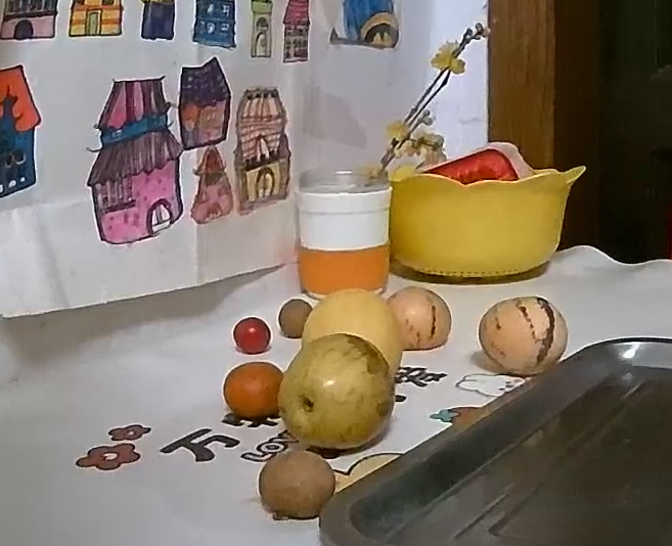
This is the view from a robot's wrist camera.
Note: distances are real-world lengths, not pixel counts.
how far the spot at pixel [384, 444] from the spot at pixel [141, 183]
Estimated: 276 millimeters.
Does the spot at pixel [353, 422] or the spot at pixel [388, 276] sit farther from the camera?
It would be the spot at pixel [388, 276].
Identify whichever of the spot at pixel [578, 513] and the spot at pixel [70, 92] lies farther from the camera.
Farther: the spot at pixel [70, 92]
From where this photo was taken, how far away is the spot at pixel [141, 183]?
Maybe 527 millimeters.
